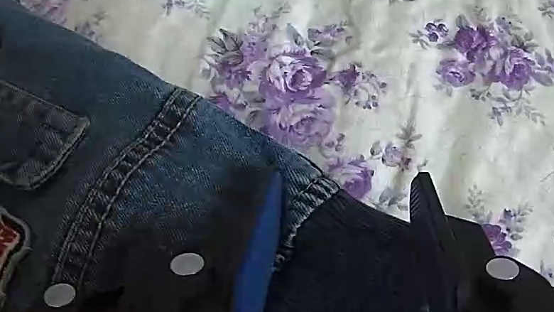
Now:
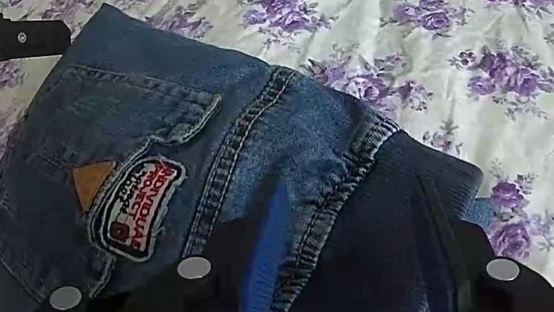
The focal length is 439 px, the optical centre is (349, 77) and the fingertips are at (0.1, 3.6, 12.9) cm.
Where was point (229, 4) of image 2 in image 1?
out of view
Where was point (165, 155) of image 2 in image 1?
[7, 206]
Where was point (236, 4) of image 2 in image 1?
out of view
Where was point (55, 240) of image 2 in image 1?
out of view
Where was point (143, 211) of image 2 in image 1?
out of view
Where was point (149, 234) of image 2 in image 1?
out of view
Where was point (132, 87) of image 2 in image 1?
out of view
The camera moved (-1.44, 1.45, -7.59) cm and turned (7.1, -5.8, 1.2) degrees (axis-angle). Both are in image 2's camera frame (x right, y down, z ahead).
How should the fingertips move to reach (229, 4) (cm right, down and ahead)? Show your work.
Match in image 1: out of view, so can't triangulate
Estimated depth ≈ 31.6 cm
Right of the camera ≈ -8.9 cm
Down from the camera ≈ -5.4 cm
From the fingertips = (right, down, depth) − fingertips = (-8.9, -5.4, 31.6) − (0.1, 3.6, 12.9) = (-9.0, -9.0, 18.7) cm
Between the fingers? no
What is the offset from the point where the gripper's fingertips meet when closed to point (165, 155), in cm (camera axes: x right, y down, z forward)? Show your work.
Match in image 1: (7, 206)
Lens distortion: too large to triangulate
Estimated depth ≈ 16.4 cm
Right of the camera ≈ -7.4 cm
Down from the camera ≈ 3.1 cm
From the fingertips = (right, down, depth) − fingertips = (-7.4, 3.1, 16.4) − (0.1, 3.6, 12.9) = (-7.5, -0.5, 3.5) cm
Between the fingers? no
